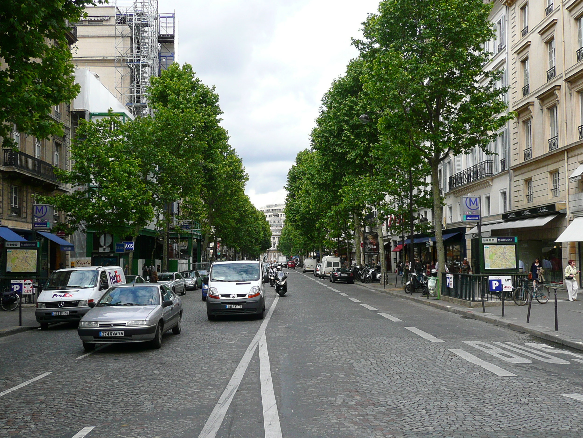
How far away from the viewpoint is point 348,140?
36312 mm

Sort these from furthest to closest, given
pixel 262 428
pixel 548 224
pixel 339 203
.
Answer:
pixel 339 203
pixel 548 224
pixel 262 428

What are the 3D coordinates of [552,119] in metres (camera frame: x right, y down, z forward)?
(13.30, -5.03, 27.97)

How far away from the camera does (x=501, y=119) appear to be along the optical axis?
2350 centimetres

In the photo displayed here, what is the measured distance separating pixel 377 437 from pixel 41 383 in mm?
5280

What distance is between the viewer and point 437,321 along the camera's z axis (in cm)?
1588

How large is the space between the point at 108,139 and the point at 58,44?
1721cm

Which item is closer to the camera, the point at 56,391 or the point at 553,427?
the point at 553,427

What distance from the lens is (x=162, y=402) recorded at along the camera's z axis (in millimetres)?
6718

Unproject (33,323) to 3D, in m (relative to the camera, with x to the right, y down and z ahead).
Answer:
(-7.89, 3.18, 16.33)

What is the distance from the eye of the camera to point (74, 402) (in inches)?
268

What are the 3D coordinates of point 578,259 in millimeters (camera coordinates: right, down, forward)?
(13430, 1874, 25755)

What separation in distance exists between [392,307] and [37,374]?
47.9 ft

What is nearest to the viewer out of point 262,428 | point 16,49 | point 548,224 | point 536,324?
point 262,428

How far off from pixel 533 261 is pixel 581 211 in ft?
21.1

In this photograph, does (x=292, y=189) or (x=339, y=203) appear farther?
(x=292, y=189)

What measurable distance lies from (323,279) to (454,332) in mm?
40688

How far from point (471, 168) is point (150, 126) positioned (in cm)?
2170

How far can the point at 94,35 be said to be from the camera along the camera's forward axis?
5219 centimetres

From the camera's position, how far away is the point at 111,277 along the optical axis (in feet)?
55.7

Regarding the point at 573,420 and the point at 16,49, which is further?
the point at 16,49

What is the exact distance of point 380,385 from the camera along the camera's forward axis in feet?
24.8

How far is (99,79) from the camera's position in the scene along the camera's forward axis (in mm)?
48955
